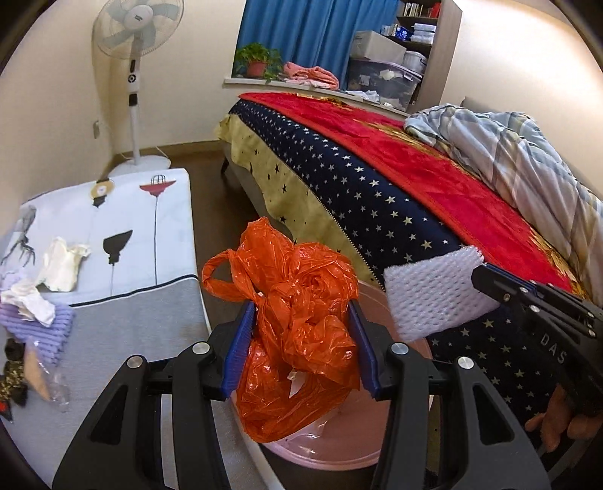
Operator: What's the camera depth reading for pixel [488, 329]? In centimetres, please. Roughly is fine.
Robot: 18
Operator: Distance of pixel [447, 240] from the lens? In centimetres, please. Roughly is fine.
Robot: 24
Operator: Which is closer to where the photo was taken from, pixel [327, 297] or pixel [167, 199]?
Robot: pixel [327, 297]
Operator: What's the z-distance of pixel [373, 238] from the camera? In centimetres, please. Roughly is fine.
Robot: 32
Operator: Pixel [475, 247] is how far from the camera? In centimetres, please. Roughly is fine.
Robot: 16
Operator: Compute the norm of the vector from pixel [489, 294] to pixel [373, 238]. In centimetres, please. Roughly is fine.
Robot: 20
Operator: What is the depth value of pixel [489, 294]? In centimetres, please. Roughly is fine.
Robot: 12
